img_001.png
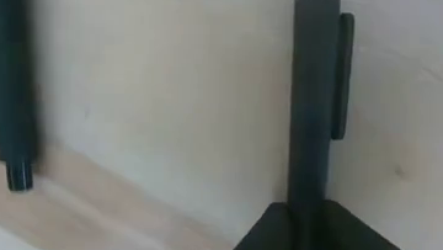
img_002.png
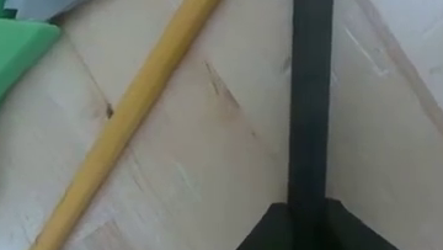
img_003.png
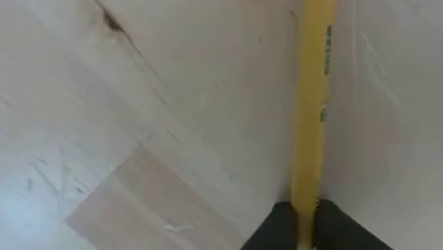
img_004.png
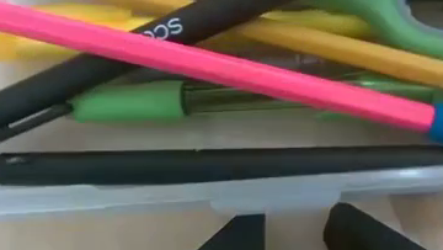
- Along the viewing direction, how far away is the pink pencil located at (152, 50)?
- 0.094m
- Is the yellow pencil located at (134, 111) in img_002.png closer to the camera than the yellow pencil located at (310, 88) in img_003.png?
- no
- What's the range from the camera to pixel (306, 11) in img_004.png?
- 0.102m
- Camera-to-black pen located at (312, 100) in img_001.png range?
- 0.082m
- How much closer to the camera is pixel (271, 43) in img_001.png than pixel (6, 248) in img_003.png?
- 0.026m
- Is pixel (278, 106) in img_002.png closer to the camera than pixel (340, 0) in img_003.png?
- no
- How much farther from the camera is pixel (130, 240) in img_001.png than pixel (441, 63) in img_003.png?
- 0.025m
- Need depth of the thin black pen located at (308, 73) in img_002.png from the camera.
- 0.095m
